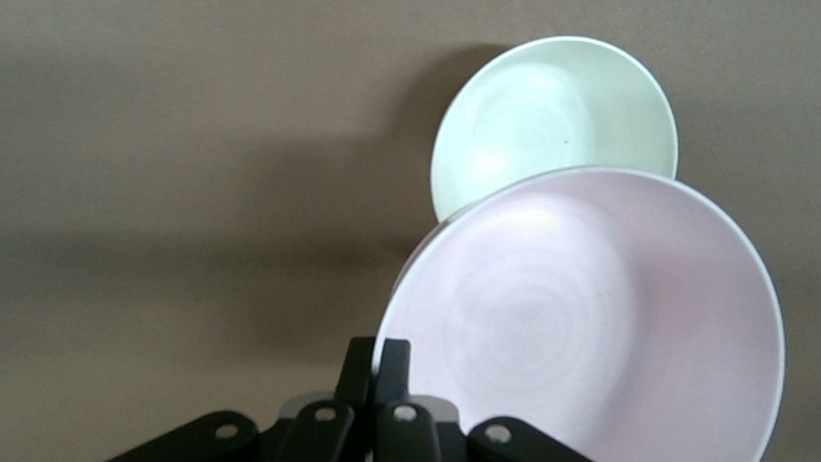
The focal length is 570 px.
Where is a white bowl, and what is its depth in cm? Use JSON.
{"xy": [592, 305], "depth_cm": 17.8}
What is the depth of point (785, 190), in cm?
33.0
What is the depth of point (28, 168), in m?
0.256
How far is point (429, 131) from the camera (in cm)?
28.4
